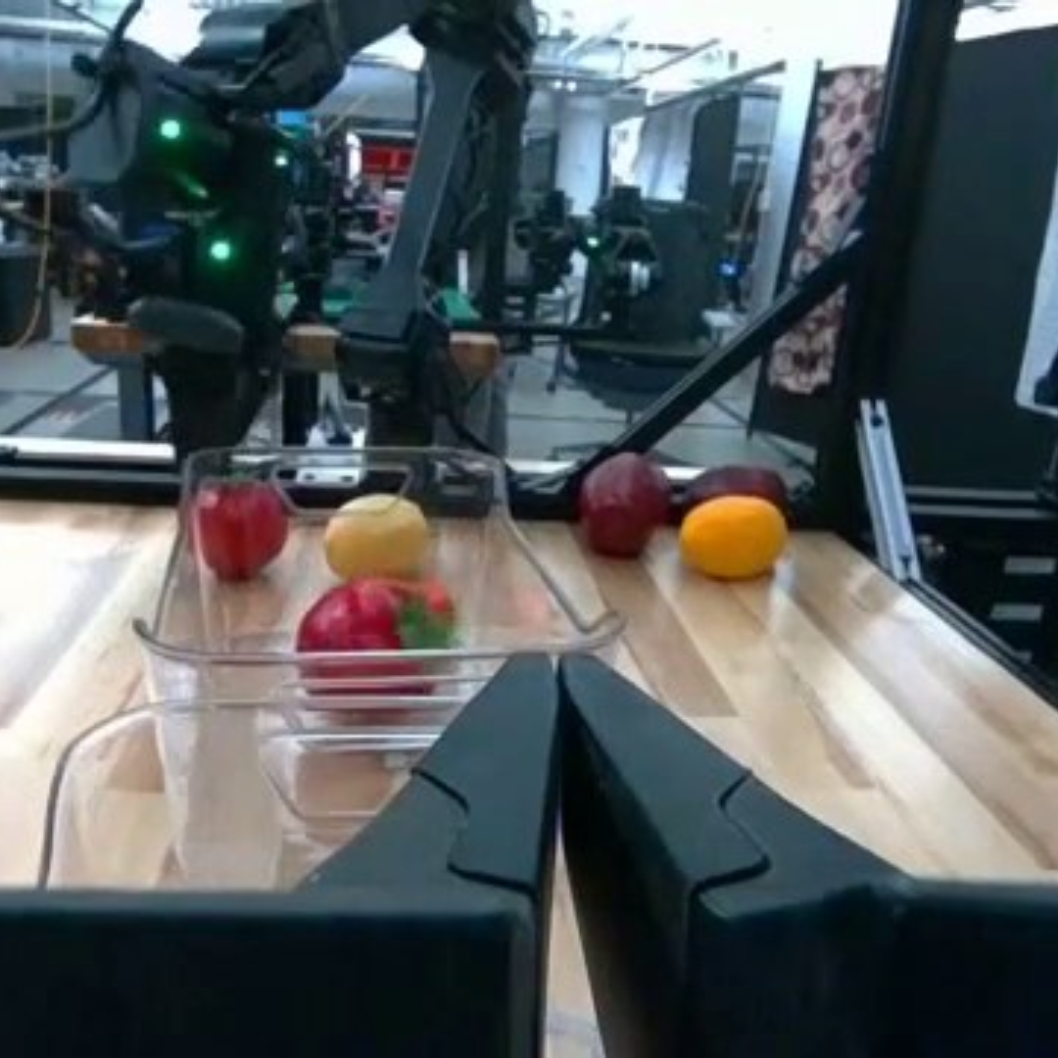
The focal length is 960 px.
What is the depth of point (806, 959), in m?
0.045
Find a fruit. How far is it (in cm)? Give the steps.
Position in the image: (736, 530)
Endpoints: (680, 537), (786, 537)
Span in pixels = 786 - 680 = 106 px
Actual span ≈ 7.4 cm
Distance = focal length × actual span / span in pixels = 960 × 7.4 / 106 = 67.0 cm
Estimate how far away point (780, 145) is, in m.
3.617
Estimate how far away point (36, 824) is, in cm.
37.7
